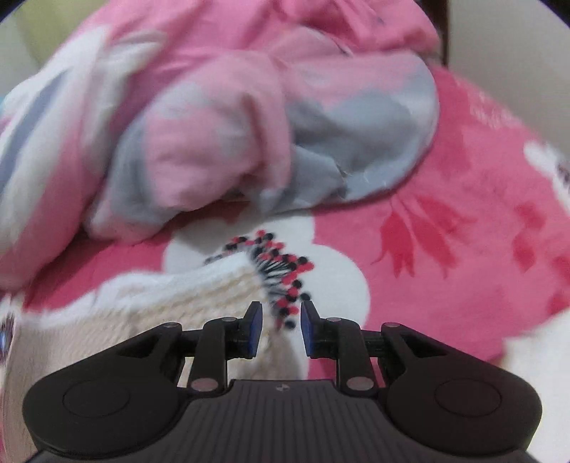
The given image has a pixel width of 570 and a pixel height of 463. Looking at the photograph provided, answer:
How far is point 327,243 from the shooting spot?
0.25 meters

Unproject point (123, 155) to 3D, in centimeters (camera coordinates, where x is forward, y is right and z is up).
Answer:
(26.1, -18.1, 10.7)

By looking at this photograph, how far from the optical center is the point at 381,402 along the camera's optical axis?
0.05 meters

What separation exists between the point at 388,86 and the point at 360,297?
0.821ft

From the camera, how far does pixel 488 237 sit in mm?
202

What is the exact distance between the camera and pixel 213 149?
246mm

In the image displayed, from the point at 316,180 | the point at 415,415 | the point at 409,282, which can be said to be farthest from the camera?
the point at 316,180

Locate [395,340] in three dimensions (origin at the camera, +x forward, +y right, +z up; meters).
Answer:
(0.081, 0.038, -0.031)

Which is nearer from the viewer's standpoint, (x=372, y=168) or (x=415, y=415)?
(x=415, y=415)

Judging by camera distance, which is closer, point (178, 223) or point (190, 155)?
point (190, 155)

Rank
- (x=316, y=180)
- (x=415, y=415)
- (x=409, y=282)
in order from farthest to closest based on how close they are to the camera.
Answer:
(x=316, y=180)
(x=409, y=282)
(x=415, y=415)

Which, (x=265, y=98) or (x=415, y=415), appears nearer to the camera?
(x=415, y=415)

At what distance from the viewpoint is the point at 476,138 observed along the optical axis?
0.27 m

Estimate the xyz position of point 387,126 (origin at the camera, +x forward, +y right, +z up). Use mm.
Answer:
(263, 119, 134)

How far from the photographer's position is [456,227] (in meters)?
0.22

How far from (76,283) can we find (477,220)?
529mm

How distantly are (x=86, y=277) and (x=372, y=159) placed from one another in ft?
1.38

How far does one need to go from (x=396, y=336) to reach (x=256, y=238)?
204 millimetres

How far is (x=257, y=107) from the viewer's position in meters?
0.23

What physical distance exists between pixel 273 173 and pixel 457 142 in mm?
239

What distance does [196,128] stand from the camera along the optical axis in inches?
9.07

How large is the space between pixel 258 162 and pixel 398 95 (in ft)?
0.62

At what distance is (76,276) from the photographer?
0.34m
